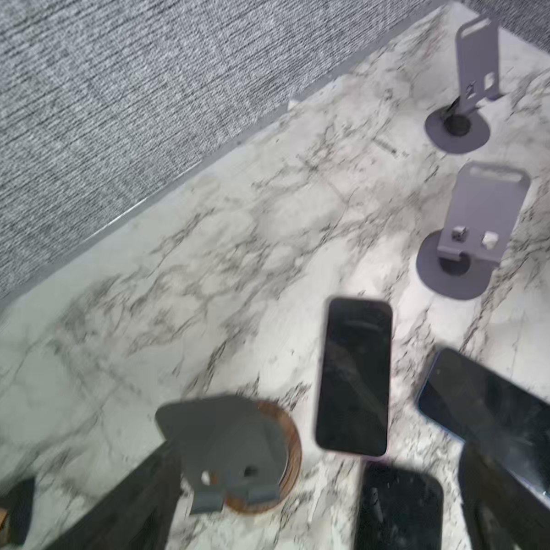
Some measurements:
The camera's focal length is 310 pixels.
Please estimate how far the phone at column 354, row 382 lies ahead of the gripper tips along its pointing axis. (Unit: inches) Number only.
6.7

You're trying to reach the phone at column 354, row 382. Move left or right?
right

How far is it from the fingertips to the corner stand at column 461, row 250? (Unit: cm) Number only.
25.7

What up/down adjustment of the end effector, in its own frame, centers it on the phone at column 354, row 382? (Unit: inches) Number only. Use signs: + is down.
5.5

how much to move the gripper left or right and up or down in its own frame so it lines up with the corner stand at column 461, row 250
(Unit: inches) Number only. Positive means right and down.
(5.6, 0.9)

